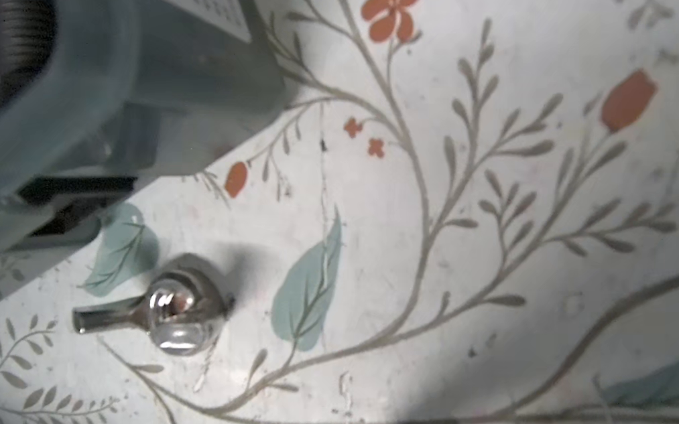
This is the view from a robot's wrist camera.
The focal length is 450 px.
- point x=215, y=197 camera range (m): 0.118
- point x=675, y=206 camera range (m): 0.069
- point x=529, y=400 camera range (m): 0.082
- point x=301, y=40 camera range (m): 0.104
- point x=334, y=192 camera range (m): 0.102
